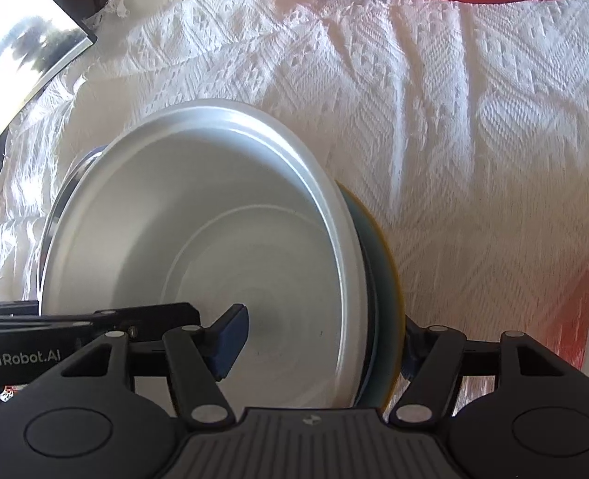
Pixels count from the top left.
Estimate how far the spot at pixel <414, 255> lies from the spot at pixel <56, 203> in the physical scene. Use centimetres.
33.6cm
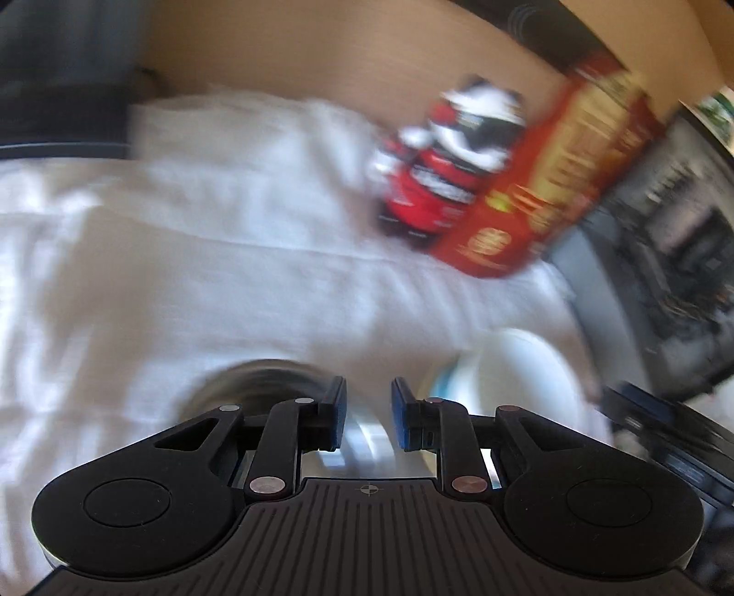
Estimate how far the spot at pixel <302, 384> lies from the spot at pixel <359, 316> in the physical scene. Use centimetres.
14.0cm
